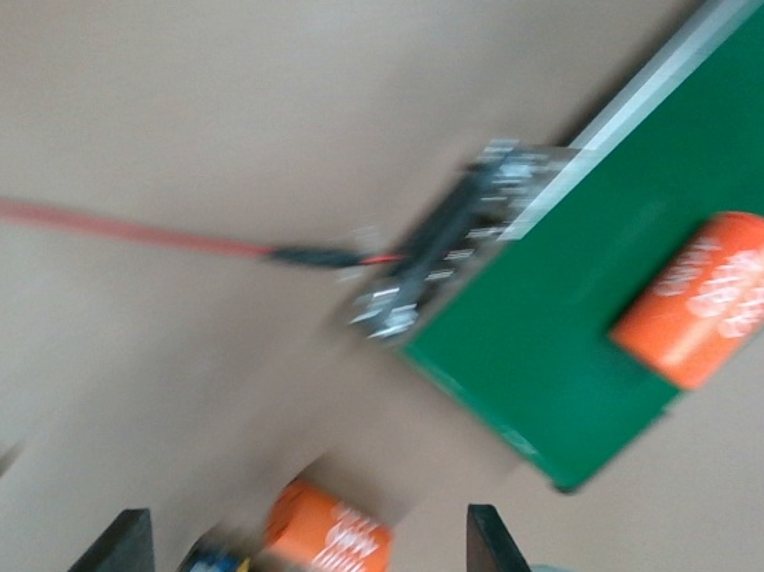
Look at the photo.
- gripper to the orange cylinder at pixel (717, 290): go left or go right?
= right
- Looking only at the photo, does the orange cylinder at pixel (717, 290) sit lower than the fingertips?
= no
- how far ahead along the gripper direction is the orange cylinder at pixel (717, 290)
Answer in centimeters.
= 11.0
